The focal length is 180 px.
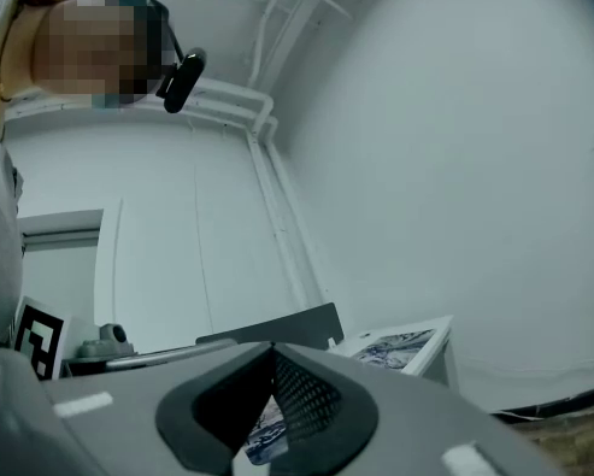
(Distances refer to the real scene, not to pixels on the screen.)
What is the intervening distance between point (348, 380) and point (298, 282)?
1.058 metres

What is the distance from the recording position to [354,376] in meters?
0.064

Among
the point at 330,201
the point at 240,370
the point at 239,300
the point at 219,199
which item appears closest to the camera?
the point at 240,370

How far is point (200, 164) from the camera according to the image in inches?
50.17

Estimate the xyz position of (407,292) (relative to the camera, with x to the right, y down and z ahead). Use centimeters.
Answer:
(65.7, 30.4, 97.1)

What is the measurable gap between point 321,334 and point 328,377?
1.021 metres

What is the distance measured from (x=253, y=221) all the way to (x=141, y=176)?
2.824ft

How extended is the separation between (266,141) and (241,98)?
1.701 ft

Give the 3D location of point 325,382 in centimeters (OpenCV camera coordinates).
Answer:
(1.3, 5.7, 6.0)

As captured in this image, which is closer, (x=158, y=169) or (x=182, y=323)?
(x=182, y=323)

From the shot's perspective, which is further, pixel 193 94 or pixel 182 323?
pixel 193 94

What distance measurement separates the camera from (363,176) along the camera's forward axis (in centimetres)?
123.9

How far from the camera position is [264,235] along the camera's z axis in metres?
1.254

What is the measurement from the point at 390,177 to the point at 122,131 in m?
2.098

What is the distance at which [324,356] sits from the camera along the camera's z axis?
0.280ft

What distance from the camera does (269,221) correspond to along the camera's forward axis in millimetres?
1345

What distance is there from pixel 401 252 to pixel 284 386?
1.131 m

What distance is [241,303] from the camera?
93.8 cm

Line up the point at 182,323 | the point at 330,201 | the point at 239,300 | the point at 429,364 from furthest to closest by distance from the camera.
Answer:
the point at 330,201 > the point at 239,300 > the point at 182,323 > the point at 429,364

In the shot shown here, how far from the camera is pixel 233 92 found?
1350mm

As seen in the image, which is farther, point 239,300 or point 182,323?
point 239,300

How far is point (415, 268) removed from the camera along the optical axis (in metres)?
0.952

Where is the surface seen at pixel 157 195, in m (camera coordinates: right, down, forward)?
(-0.886, -0.292, 0.961)
